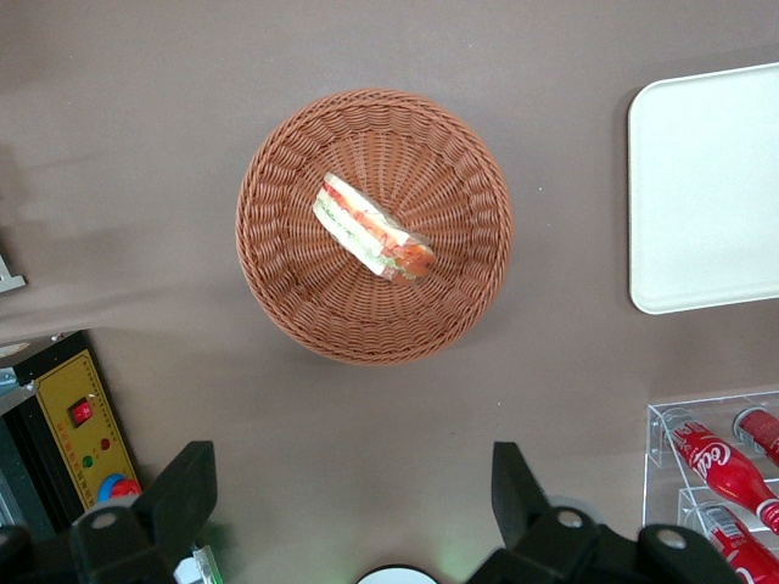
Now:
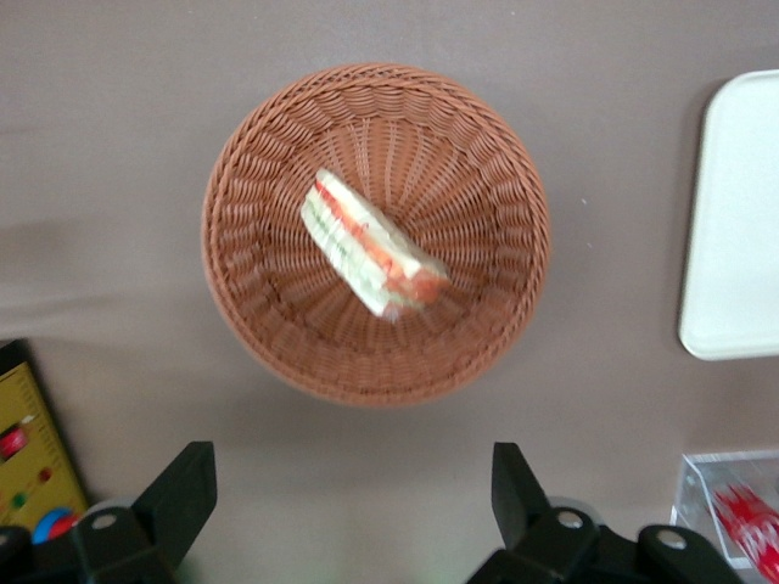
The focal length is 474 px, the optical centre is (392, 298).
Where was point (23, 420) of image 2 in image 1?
[88, 396]
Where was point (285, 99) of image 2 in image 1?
[298, 119]
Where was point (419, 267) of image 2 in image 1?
[408, 237]
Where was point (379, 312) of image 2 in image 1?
[378, 273]
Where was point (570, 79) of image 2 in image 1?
[520, 93]
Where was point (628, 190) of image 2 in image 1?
[575, 178]
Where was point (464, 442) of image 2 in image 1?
[458, 401]
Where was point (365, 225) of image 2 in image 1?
[365, 211]
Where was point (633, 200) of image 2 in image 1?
[580, 186]
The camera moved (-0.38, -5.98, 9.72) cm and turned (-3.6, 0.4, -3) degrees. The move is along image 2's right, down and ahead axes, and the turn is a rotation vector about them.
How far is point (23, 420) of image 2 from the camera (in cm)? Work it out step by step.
Same point in image 1: (88, 396)
Lens distortion: small
Corrected for the turn = (88, 396) rotated by (3.6, -0.4, 3) degrees = (82, 350)
Shift in y = 350 - 420 = -70 px
Pixels from centre = 350 - 298 = 52 px
Depth = (focal length * move down - pixels from centre * move ahead) / shift = (474 * (-5.98) - 52 * 9.72) / (-70) = (-2834.52 - 505.44) / (-70) = -3339.96 / (-70) = 47.7 cm
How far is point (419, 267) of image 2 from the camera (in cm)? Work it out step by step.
Same point in image 1: (408, 237)
Lens distortion: small
Corrected for the turn = (408, 237) rotated by (3.6, -0.4, 3) degrees = (409, 207)
Shift in y = 207 - 267 = -60 px
Pixels from centre = 207 - 298 = -91 px
Depth = (focal length * move down - pixels from centre * move ahead) / shift = (474 * (-5.98) - (-91) * 9.72) / (-60) = (-2834.52 - (-884.52)) / (-60) = -1950 / (-60) = 32.5 cm
